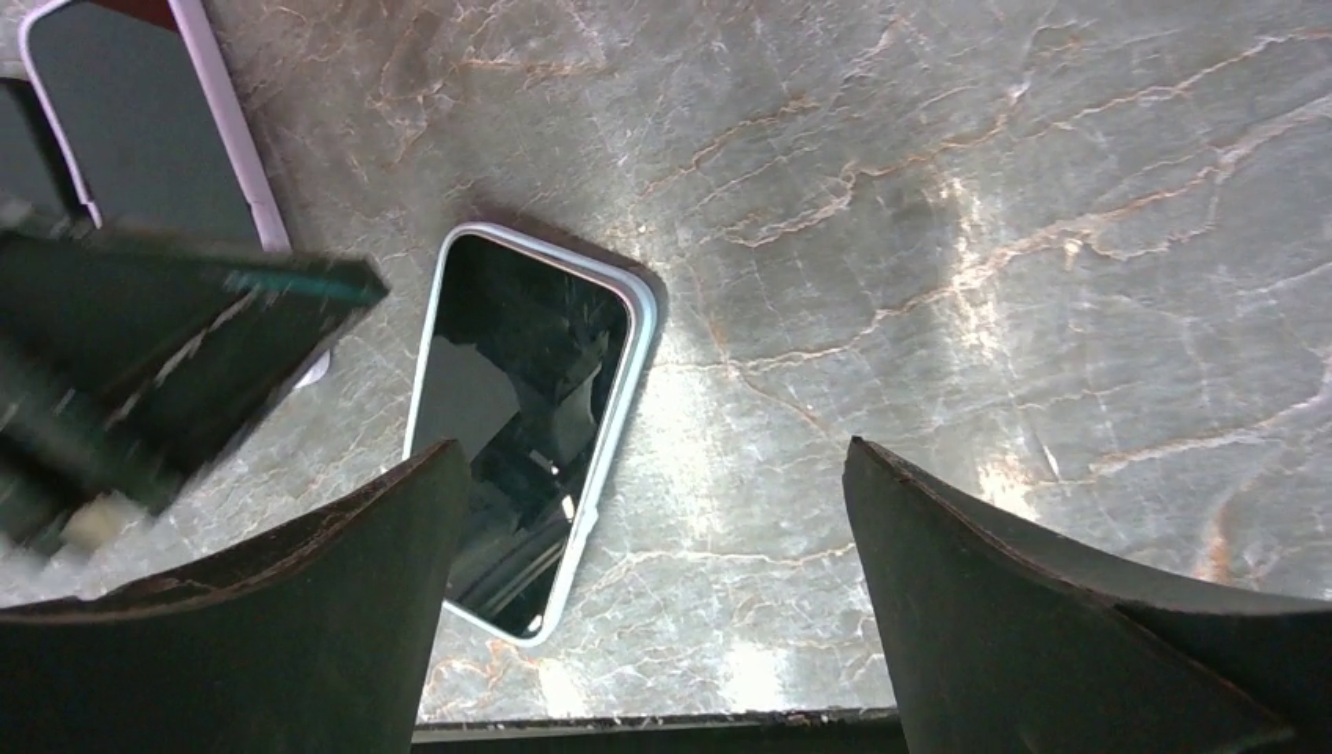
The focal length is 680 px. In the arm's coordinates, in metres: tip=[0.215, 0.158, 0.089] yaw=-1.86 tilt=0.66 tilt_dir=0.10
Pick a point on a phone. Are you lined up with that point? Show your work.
Phone: at (525, 424)
Going straight down, the gripper lands at: (724, 365)
Offset right in the picture: about -0.072 m
Offset up in the picture: about -0.026 m
Picture right, in the arm's axes = (cos(yaw), sin(yaw)) = (cos(-1.86), sin(-1.86)) = (-0.285, -0.958)
Picture up, in the arm's axes = (-sin(yaw), cos(yaw)) = (0.958, -0.285)
Move = offset right * picture right + offset up * picture up = -0.072 * (-0.285, -0.958) + (-0.026) * (0.958, -0.285) = (-0.004, 0.076) m
Goal = tip + move = (0.215, 0.158) + (-0.004, 0.076) = (0.211, 0.234) m
Length of the move = sqrt((-0.004)^2 + 0.076^2) = 0.076 m
Lined up (within 0.02 m)? 0.076 >= 0.02, so no
